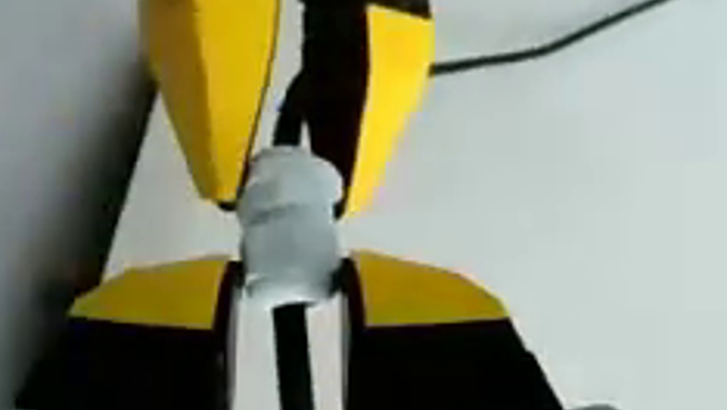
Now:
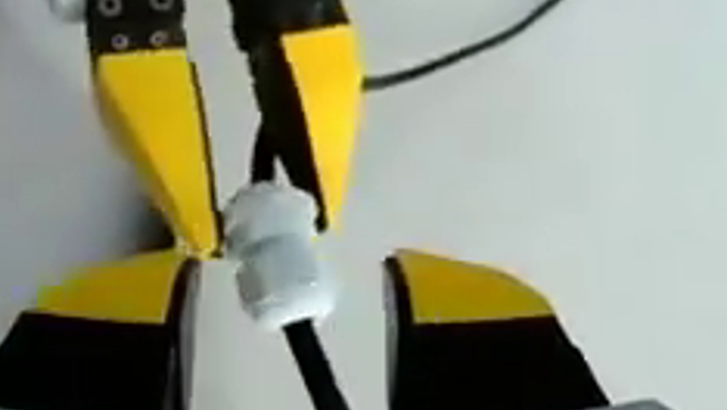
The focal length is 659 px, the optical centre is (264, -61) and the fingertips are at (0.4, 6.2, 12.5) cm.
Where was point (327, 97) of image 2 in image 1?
[392, 83]
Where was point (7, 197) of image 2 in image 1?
out of view
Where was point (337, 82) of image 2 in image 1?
[405, 71]
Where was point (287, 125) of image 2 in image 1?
[325, 94]
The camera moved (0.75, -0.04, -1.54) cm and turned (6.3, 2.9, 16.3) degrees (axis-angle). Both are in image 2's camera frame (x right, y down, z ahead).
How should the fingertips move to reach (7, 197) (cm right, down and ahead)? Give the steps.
Match in image 1: out of view, so can't triangulate
Depth by eye: about 26.5 cm
Right of the camera: about -11.6 cm
Down from the camera: about 11.6 cm
From the fingertips = (right, down, depth) - fingertips = (-11.6, 11.6, 26.5) - (0.4, 6.2, 12.5) = (-12.0, 5.4, 14.0) cm
Between the fingers? no
